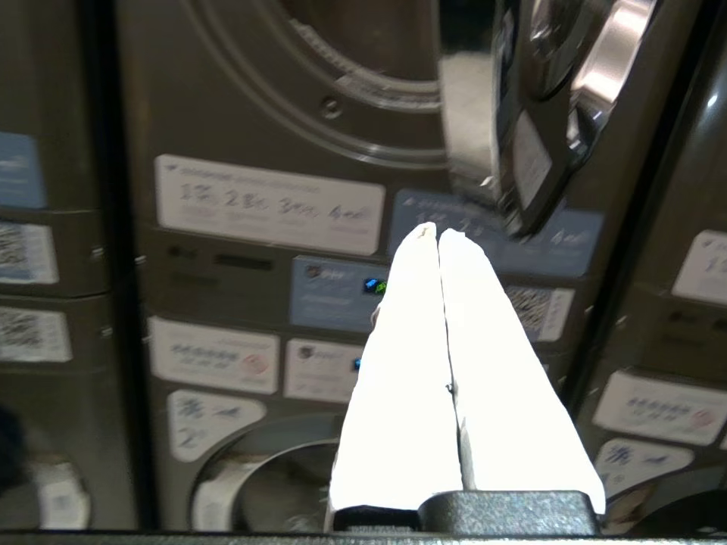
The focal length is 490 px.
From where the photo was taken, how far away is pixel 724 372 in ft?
2.346

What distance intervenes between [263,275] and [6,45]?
392 millimetres

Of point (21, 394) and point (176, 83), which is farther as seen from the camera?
point (21, 394)

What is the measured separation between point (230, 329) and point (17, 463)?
495 mm

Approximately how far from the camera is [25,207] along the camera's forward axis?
67.4 cm

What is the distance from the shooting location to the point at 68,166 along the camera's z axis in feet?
2.174

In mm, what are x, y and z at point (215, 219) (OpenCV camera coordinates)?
(-192, -70, 661)

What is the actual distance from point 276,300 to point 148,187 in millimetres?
221

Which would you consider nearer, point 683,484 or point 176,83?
point 176,83

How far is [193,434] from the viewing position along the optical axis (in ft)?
2.726

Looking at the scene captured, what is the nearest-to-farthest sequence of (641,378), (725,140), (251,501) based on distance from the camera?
1. (725,140)
2. (641,378)
3. (251,501)

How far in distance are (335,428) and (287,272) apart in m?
0.297

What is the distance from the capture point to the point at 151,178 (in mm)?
646

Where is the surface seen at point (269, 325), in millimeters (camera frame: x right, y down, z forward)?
(-136, 76, 727)

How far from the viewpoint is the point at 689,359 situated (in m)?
0.715

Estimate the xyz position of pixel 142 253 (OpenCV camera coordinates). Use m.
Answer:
(-0.306, -0.026, 0.708)

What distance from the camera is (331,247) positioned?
2.194ft

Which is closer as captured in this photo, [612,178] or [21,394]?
[612,178]

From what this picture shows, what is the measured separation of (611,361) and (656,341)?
7.4 centimetres

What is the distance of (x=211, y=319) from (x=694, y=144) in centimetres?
69.4

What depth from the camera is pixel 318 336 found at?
28.78 inches

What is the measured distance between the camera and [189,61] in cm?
58.6

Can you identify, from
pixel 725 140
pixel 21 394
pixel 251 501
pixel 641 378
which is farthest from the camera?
pixel 251 501
